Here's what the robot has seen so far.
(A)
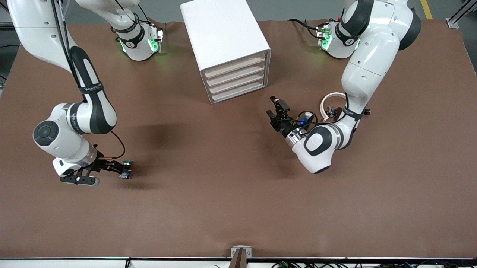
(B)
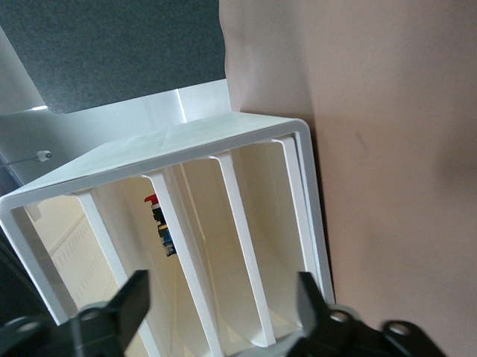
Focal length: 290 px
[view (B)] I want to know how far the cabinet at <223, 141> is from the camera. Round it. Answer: Around 27 cm
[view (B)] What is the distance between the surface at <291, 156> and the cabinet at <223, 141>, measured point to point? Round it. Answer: Around 7 cm
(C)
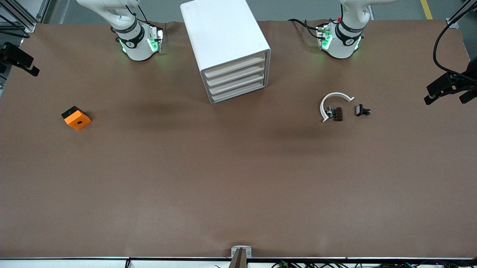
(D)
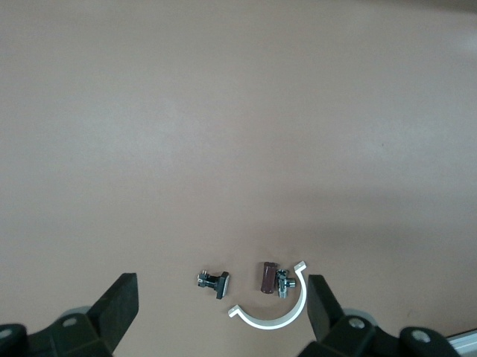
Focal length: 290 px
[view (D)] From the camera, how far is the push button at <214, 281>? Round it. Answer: Around 62 cm
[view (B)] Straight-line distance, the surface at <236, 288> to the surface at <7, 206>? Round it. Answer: Around 33 cm
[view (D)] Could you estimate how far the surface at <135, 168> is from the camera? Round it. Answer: Around 62 cm
